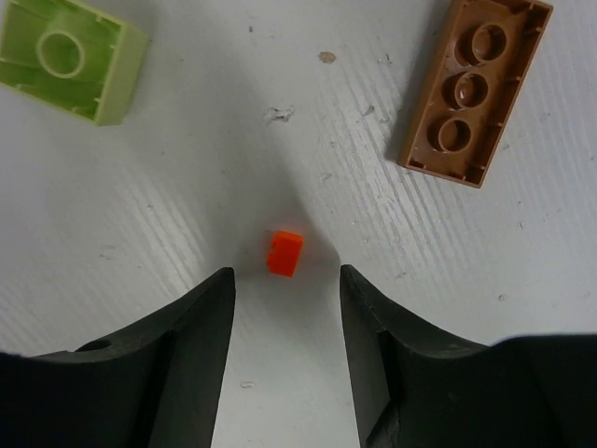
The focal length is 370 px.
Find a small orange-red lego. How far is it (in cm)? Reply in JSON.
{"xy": [286, 245], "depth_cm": 14.6}
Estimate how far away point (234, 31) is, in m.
0.13
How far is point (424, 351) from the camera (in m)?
0.06
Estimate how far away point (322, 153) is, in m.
0.14
